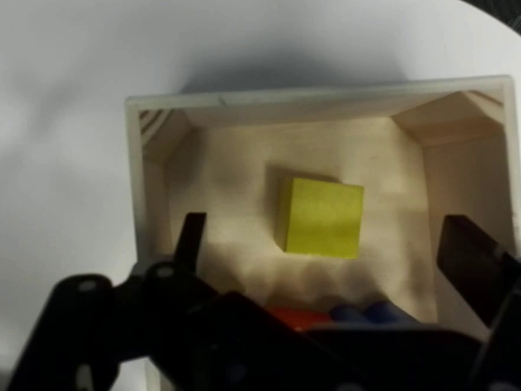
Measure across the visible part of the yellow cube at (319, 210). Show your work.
True size ≈ 3.0 cm
Edge pixels: (315, 254), (323, 181)
Apparent size = sqrt((323 - 315)^2 + (254 - 181)^2) = 73 px
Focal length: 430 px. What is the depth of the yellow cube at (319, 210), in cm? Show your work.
Distance from the camera = focal length * true size / apparent size = 430 * 3.0 / 73 = 17.7 cm
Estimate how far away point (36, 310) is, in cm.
19.9
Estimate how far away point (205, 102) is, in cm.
14.2
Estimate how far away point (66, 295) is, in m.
0.104
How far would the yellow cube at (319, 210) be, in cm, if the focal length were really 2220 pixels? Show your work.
Distance from the camera = focal length * true size / apparent size = 2220 * 3.0 / 73 = 91.2 cm
